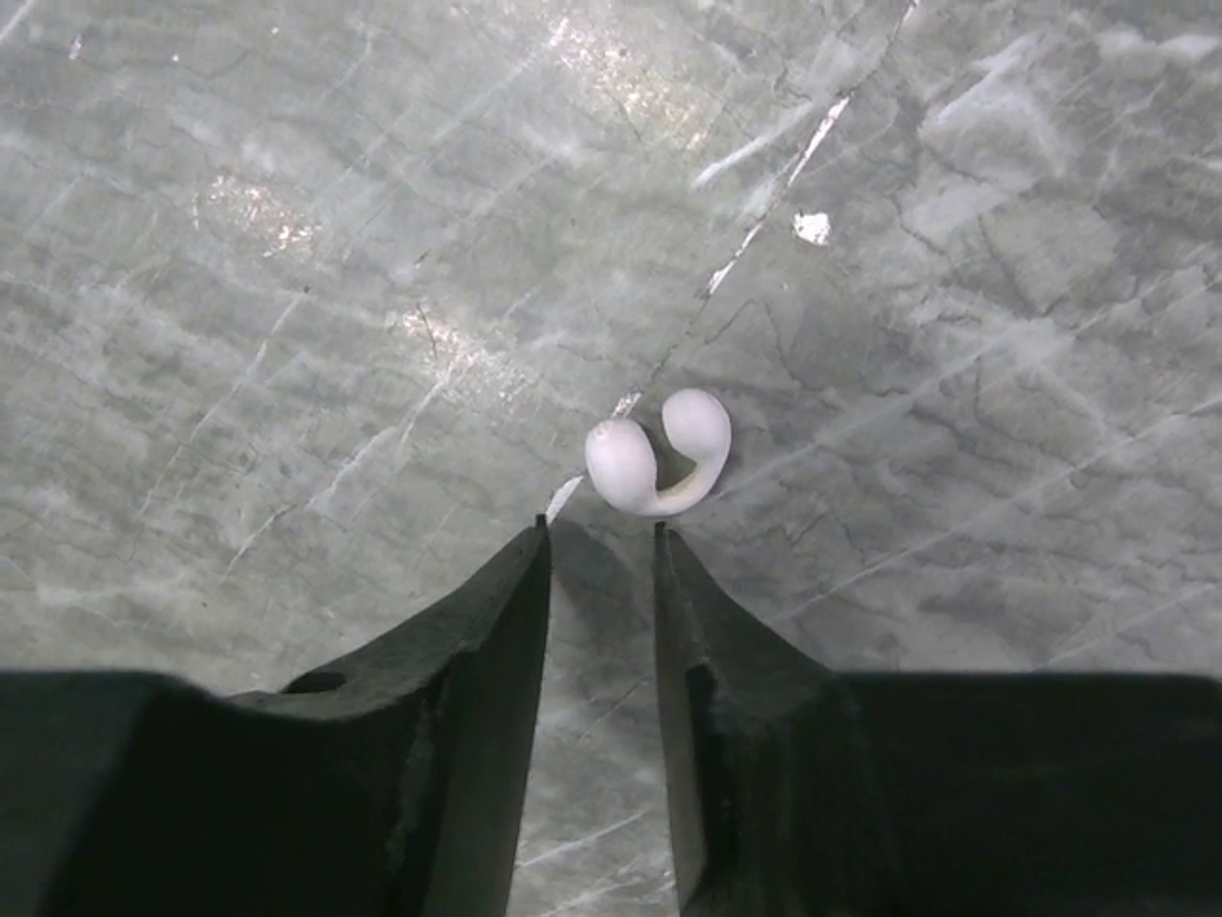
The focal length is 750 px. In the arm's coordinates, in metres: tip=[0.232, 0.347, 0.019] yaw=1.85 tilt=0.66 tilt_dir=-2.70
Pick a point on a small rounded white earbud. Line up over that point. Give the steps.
Small rounded white earbud: pixel (621, 463)
Going straight down, the gripper lands at: (602, 538)
Gap right in the picture ≈ 0.005 m
Gap up in the picture ≈ 0.017 m
Picture right, in the arm's axes = (cos(yaw), sin(yaw)) = (cos(1.85), sin(1.85)) = (-0.276, 0.961)
Picture up, in the arm's axes = (-sin(yaw), cos(yaw)) = (-0.961, -0.276)
Move = gap right × picture right + gap up × picture up = 0.005 × (-0.276, 0.961) + 0.017 × (-0.961, -0.276) = (-0.018, 0.000) m
Goal = tip + move = (0.232, 0.347) + (-0.018, 0.000) = (0.214, 0.347) m
Length of the move = √((-0.018)² + 0.000²) = 0.018 m
Already lined up (within 0.02 m)? 0.018 < 0.02, so yes
